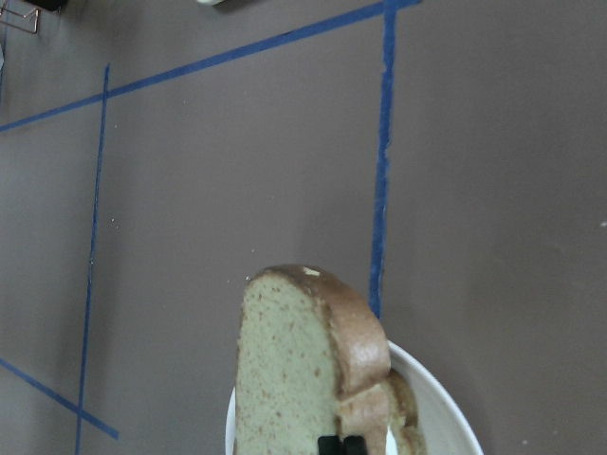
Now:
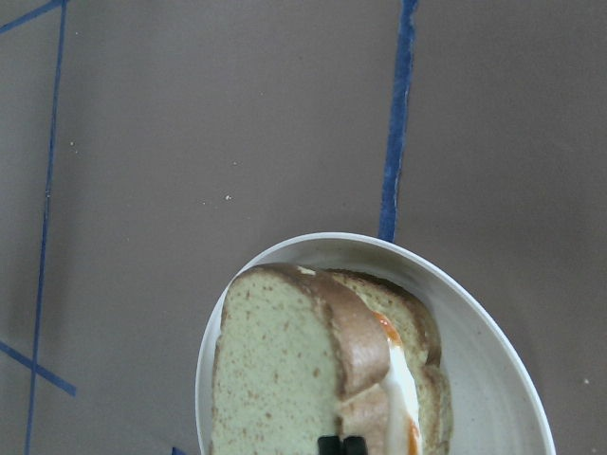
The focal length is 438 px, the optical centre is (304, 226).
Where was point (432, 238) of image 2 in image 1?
[409, 324]
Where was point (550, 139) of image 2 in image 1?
[491, 255]
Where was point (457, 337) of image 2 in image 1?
[428, 406]
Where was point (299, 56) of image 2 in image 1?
[303, 169]
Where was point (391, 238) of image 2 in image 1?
hidden
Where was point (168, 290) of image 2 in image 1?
[200, 352]
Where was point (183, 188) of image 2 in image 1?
[211, 267]
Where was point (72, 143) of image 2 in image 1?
[113, 219]
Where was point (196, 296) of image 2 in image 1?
[224, 359]
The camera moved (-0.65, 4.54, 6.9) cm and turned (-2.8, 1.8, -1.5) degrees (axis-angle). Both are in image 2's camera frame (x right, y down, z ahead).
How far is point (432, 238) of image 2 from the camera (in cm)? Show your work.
Match in image 1: (409, 324)
Lens distortion: small
With the camera's turn undone = (409, 324) rotated by (2.8, -1.8, 1.5) degrees = (391, 304)
Parallax in y = 304 − 238 = 66 px
Pixels from centre = 304 − 226 = 78 px
Depth = (focal length × move down − pixels from centre × move ahead) / parallax = (438 × 4.54 − 78 × 6.9) / 66 = (1988.52 − 538.2) / 66 = 1450.32 / 66 = 22.0 cm
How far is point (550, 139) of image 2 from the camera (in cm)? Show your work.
Match in image 1: (491, 255)
Lens distortion: small
With the camera's turn undone = (491, 255) rotated by (2.8, -1.8, 1.5) degrees = (474, 238)
Parallax in y = 238 − 139 = 99 px
Pixels from centre = 238 − 226 = 12 px
Depth = (focal length × move down − pixels from centre × move ahead) / parallax = (438 × 4.54 − 12 × 6.9) / 99 = (1988.52 − 82.8) / 99 = 1905.72 / 99 = 19.2 cm
